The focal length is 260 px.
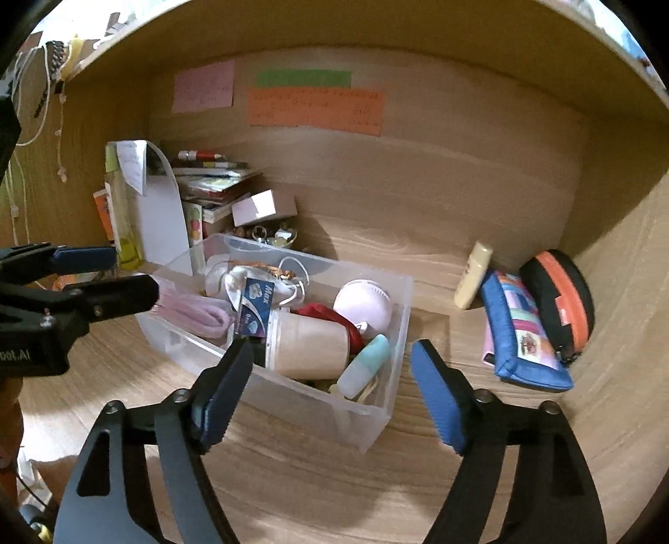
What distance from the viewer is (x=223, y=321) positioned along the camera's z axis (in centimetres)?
24.1

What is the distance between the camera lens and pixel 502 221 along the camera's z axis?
1.024 ft

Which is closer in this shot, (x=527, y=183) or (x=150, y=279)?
(x=150, y=279)

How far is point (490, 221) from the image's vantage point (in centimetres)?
31.9

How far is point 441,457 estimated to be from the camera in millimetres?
172

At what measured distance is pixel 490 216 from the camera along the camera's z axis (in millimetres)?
315

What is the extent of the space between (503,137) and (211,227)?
42.9 cm

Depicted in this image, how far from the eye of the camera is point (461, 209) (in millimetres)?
326

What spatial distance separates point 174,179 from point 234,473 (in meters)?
0.33

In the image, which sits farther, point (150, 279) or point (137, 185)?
point (137, 185)

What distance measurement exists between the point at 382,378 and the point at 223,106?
45.2 centimetres

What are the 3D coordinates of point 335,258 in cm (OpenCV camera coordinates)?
(0.8, -3.2, 42.3)

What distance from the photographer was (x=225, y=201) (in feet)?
1.07

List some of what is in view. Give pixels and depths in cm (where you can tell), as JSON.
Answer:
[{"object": "small blue packet", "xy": [254, 311], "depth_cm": 20.6}, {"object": "clear bin", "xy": [376, 407]}, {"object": "paper cup", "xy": [312, 345], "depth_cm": 20.7}]

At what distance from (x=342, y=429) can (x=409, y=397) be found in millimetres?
93

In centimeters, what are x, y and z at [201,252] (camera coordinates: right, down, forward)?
(-16.3, -3.2, 29.8)

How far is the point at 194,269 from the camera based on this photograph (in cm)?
29.1

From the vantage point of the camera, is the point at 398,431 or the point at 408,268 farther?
the point at 408,268
